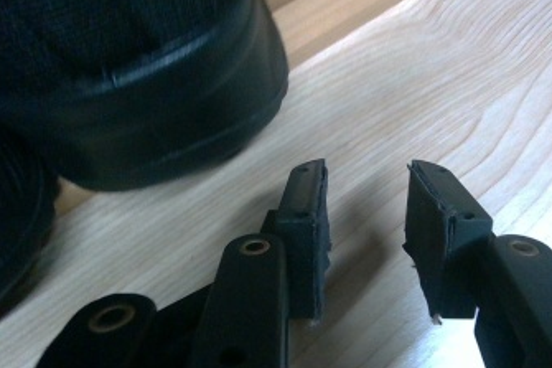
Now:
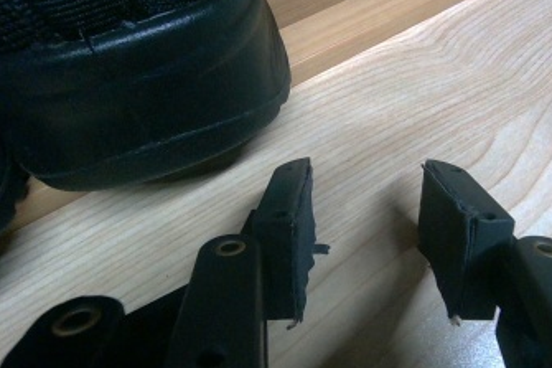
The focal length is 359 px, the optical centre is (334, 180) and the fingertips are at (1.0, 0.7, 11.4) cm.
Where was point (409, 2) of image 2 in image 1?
out of view
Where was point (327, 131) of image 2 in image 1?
[324, 115]
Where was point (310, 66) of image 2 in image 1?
[306, 50]
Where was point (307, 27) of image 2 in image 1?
[301, 7]
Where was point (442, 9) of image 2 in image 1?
out of view
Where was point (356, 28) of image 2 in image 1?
[350, 7]
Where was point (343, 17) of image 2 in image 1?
out of view
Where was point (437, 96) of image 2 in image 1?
[428, 75]
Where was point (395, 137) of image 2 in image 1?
[389, 120]
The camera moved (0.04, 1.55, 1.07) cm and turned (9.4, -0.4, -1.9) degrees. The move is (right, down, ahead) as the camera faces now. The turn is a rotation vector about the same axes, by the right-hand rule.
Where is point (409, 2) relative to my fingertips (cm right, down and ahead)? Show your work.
In image 1: out of view, so can't triangulate
Estimated depth ~ 15.5 cm
Right of the camera = (x - centre x) * depth / focal length = (409 - 334) * 15.5 / 359 = 3.2 cm
Down from the camera = (y - centre y) * depth / focal length = (2 - 180) * 15.5 / 359 = -7.7 cm
From the fingertips = (right, down, depth) - fingertips = (3.2, -7.7, 15.5) - (1.0, 0.7, 11.4) = (2.2, -8.4, 4.1) cm
Between the fingers? no
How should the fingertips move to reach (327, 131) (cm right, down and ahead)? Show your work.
In image 1: (324, 115)
Lens distortion: small
With the camera's turn undone = (324, 115) rotated by (-9.4, 0.4, 1.9) degrees = (328, 174)
Shift in y = 174 - 131 = 43 px
Pixels from centre = 174 - 180 = -6 px
Depth = (focal length * move down - pixels from centre * move ahead) / shift = (359 * 1.55 - (-6) * 1.07) / 43 = (556.45 - (-6.42)) / 43 = 562.87 / 43 = 13.1 cm
Right of the camera = (x - centre x) * depth / focal length = (327 - 334) * 13.1 / 359 = -0.3 cm
Down from the camera = (y - centre y) * depth / focal length = (131 - 180) * 13.1 / 359 = -1.8 cm
From the fingertips = (right, down, depth) - fingertips = (-0.3, -1.8, 13.1) - (1.0, 0.7, 11.4) = (-1.3, -2.5, 1.7) cm
Between the fingers? no
